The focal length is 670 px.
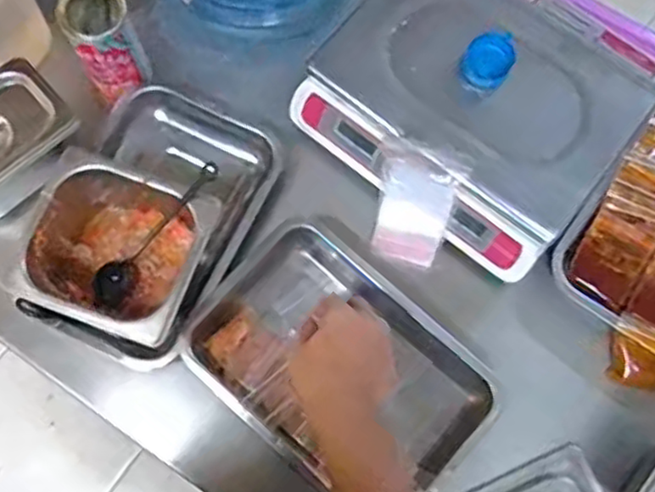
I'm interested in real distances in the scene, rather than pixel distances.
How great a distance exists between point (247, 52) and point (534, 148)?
378mm

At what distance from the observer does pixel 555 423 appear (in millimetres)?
726

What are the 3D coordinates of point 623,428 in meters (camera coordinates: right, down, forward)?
(0.323, 0.200, 0.735)

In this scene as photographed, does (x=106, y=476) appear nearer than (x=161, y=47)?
No

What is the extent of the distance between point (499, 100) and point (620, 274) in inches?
9.49

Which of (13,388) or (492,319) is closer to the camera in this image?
(492,319)

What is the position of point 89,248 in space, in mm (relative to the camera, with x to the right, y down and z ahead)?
(-266, 3, 751)

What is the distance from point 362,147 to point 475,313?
23.0 centimetres

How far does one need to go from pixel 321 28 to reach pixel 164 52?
0.678 feet

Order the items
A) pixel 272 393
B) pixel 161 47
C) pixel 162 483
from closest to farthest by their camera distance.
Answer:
pixel 272 393 → pixel 161 47 → pixel 162 483

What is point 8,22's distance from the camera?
0.837 metres

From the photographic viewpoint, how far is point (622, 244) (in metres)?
0.769

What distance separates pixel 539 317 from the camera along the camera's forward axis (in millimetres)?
750

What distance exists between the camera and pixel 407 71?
73.8 centimetres

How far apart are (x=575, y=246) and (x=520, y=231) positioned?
0.097 metres

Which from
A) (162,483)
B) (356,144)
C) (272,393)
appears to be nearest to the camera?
(272,393)

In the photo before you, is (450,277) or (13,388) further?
(13,388)

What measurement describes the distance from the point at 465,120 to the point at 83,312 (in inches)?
17.43

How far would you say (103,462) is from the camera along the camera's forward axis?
1.494m

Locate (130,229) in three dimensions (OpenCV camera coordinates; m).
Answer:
(-0.221, -0.019, 0.752)

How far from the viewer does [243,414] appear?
2.241 ft

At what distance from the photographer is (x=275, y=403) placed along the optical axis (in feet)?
2.229

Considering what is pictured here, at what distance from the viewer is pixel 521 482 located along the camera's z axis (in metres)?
0.712
